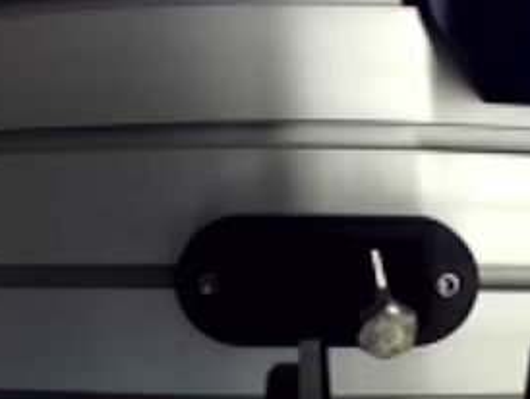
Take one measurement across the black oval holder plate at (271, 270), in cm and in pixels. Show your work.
Actual size: about 10.4 cm
Edges: (175, 280), (476, 280)
Size in the image = 476 - 175 = 301 px
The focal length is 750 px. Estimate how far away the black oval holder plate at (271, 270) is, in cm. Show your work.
Distance from the camera = focal length * actual size / size in the image = 750 * 10.4 / 301 = 25.9 cm
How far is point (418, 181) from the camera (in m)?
0.25
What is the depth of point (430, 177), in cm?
25.4
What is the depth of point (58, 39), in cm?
24.0
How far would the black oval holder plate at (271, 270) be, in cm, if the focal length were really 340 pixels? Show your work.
Distance from the camera = focal length * actual size / size in the image = 340 * 10.4 / 301 = 11.7 cm
